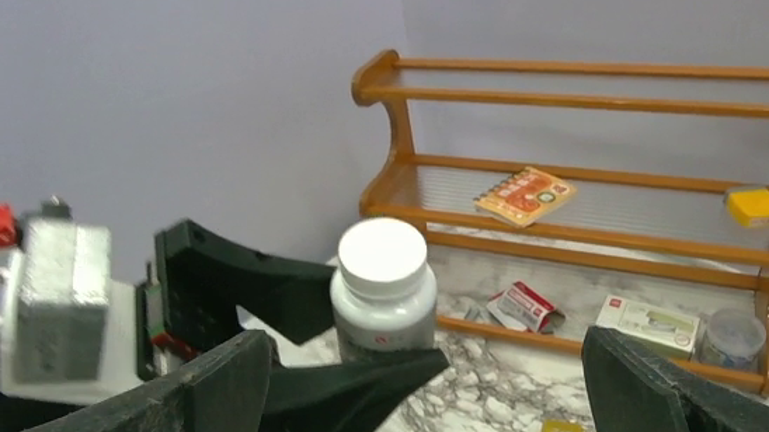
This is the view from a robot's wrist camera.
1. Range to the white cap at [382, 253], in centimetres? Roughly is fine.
24cm
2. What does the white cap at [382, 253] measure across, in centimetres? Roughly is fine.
4cm
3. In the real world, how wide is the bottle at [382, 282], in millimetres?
48mm
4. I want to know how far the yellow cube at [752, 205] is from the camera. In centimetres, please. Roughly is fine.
58cm
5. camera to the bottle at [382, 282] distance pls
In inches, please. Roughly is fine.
9in
